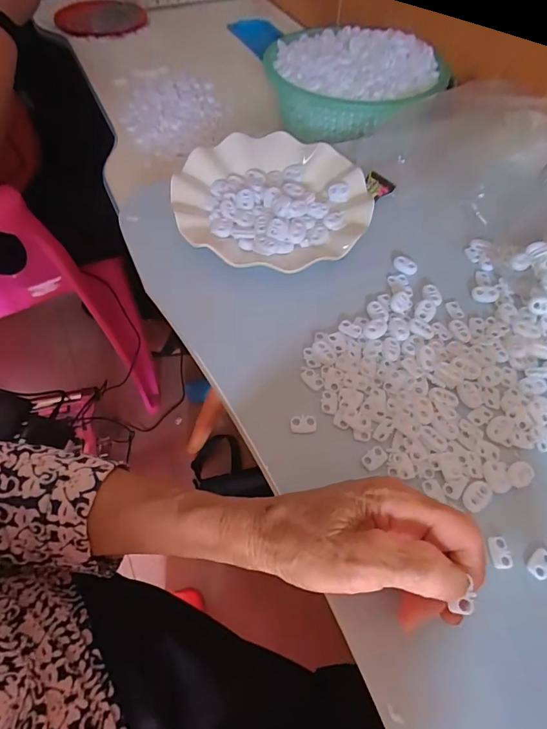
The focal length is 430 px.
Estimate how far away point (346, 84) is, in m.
0.528
